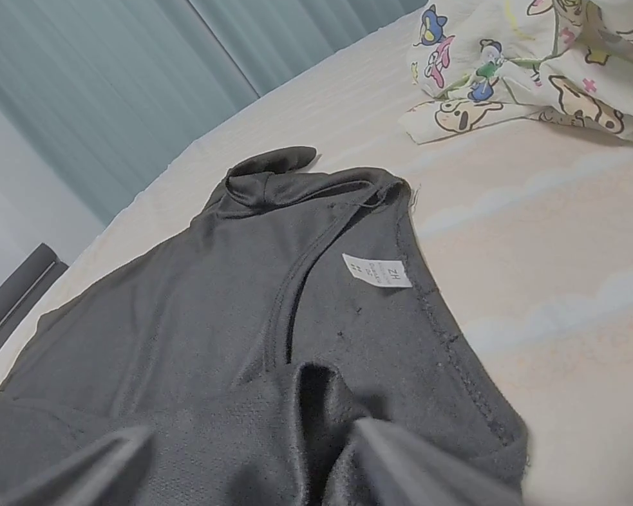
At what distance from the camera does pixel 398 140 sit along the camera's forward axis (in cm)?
28.6

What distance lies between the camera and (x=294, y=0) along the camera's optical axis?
4.113 feet

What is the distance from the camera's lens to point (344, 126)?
1.285 ft

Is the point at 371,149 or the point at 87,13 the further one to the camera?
the point at 87,13

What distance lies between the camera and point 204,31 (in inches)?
53.59

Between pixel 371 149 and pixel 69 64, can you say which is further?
pixel 69 64

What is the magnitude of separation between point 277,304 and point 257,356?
35mm

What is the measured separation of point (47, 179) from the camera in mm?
1889

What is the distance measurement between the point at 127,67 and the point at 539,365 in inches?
81.00

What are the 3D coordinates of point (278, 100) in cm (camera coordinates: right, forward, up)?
(-9.6, 89.5, 43.3)

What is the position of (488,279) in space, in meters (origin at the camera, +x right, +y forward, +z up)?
(0.075, 0.141, -0.011)

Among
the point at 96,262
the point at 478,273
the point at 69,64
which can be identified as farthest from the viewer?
the point at 69,64

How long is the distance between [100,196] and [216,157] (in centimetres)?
195.3

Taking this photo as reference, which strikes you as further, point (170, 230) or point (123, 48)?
point (123, 48)

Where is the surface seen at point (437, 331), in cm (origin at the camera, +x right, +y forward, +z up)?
(5.0, 13.4, -3.1)

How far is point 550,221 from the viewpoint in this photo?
0.470 feet

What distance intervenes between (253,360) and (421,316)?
0.279 ft

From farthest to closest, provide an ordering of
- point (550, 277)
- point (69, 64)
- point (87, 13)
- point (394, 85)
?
point (69, 64) > point (87, 13) > point (394, 85) > point (550, 277)

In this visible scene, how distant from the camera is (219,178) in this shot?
0.541 meters

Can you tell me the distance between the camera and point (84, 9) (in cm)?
125.7

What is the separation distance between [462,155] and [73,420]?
1.149ft

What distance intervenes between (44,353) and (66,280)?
43.8 centimetres

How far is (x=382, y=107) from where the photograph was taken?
37.6cm
